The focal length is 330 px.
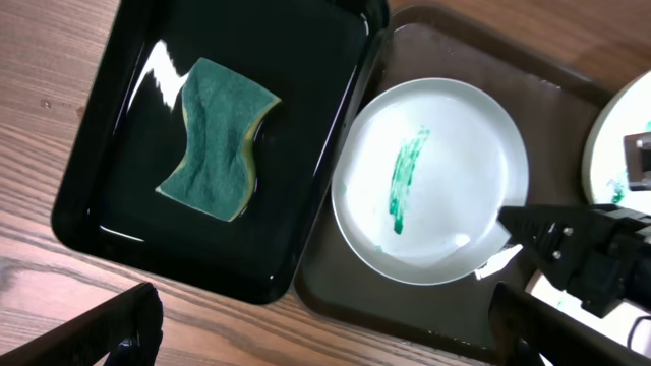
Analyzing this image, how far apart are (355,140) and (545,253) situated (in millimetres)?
179

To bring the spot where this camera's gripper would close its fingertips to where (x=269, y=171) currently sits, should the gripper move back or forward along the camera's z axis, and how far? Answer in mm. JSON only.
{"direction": "forward", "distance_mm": 196}

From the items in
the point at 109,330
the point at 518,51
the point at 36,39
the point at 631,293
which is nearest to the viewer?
the point at 109,330

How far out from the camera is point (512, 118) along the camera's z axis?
316 millimetres

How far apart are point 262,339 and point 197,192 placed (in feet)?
0.502

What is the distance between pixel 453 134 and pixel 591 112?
151 mm

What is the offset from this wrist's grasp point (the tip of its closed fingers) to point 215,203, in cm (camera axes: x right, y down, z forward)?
(-8.7, -1.8, 16.8)

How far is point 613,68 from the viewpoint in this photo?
0.327 metres

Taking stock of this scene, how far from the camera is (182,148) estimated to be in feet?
0.919

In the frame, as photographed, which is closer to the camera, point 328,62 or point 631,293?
point 631,293

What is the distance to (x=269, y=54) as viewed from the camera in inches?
11.08

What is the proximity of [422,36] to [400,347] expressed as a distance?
29.8 centimetres

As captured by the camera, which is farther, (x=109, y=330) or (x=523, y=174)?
(x=523, y=174)

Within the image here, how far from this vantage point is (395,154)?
302 mm

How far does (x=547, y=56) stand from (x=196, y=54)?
0.316 metres

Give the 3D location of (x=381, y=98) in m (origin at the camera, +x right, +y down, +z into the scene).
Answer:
(0.047, -0.073, 0.281)

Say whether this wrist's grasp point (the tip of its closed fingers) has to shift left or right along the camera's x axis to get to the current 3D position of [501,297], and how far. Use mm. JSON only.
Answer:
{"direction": "right", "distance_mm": 49}

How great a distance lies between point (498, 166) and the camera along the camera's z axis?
0.313 m

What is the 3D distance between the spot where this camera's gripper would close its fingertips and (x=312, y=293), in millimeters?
223

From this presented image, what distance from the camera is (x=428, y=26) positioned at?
0.296 m

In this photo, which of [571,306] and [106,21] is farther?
[571,306]

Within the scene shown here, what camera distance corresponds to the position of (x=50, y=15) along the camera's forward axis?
26.0 cm

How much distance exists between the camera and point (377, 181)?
0.303 m

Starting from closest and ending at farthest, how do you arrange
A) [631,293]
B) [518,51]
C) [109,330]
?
[109,330], [631,293], [518,51]

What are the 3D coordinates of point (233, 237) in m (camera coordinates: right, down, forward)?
(-0.082, 0.047, 0.293)

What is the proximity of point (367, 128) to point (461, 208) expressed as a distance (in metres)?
0.120

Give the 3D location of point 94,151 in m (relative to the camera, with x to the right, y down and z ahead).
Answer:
(-0.182, -0.025, 0.257)
